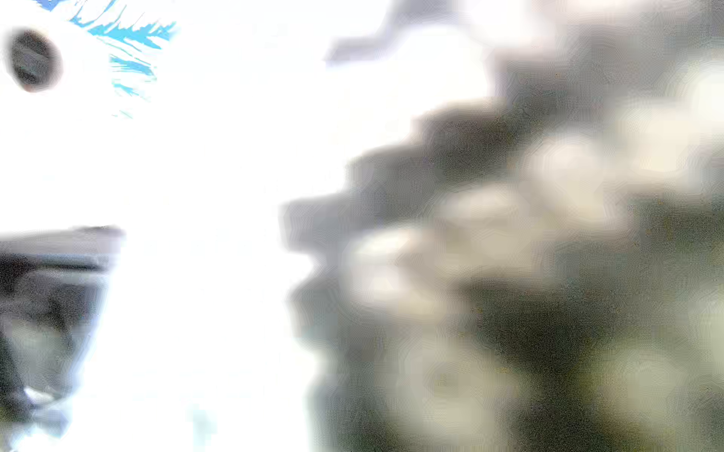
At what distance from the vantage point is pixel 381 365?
0.168 ft

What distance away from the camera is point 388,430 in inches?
2.50

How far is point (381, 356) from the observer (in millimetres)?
52

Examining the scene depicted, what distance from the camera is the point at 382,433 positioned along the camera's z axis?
0.063 metres

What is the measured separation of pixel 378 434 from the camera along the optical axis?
0.197ft
